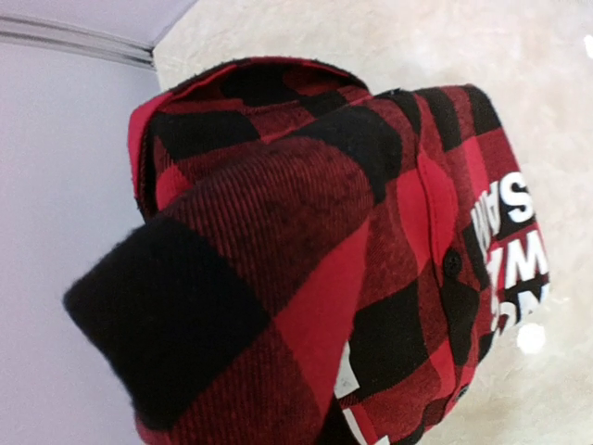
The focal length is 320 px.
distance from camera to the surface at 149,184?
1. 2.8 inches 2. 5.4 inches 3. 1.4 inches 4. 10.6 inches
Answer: 1. 2.8 inches
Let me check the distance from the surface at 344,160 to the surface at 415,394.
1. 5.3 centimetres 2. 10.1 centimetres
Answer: 2. 10.1 centimetres
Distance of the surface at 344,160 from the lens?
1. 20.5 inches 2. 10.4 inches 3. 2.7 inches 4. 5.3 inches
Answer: 3. 2.7 inches
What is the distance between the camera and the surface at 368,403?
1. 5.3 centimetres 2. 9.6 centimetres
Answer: 2. 9.6 centimetres
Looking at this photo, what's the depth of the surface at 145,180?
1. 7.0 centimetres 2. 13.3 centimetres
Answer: 1. 7.0 centimetres
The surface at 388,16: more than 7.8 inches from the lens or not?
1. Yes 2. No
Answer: 1. Yes
